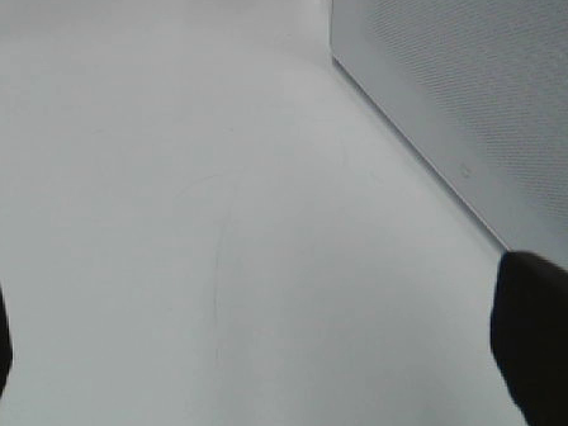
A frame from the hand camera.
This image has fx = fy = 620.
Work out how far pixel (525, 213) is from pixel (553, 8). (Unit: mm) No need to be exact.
132 millimetres
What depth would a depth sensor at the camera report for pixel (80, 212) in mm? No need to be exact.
453 millimetres
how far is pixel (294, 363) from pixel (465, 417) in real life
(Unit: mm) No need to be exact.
98 millimetres
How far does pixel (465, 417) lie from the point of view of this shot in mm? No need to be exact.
359 millimetres
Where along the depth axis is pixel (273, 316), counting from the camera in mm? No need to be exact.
398 millimetres
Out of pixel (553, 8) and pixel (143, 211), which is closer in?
pixel (553, 8)
